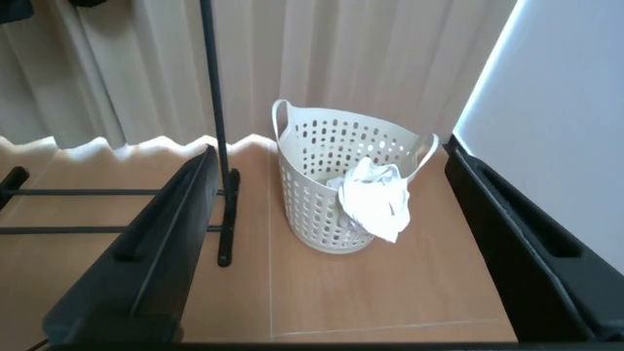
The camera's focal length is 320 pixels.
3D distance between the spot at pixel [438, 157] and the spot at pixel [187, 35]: 44 inches
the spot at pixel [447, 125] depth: 55 inches
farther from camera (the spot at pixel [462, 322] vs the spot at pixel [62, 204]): the spot at pixel [62, 204]
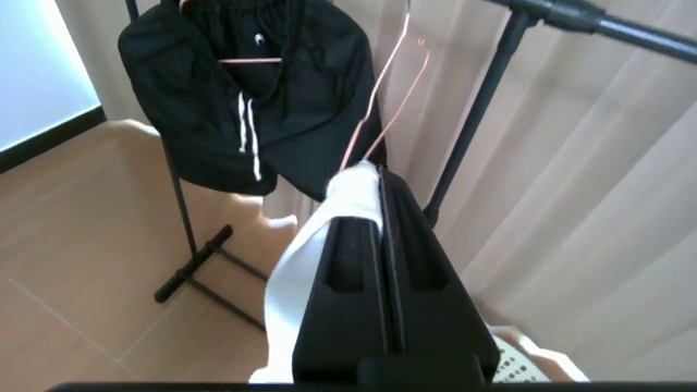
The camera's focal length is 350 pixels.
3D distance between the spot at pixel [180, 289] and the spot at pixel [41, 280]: 19 inches
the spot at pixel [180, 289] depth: 52 inches
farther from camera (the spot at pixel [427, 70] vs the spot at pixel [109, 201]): the spot at pixel [109, 201]
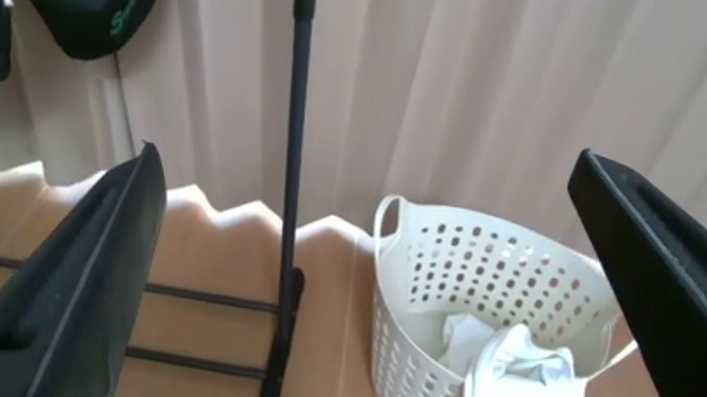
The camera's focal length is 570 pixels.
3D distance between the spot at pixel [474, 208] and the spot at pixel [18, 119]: 43 inches
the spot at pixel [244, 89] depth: 48 inches
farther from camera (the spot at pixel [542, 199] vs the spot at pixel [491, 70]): the spot at pixel [542, 199]
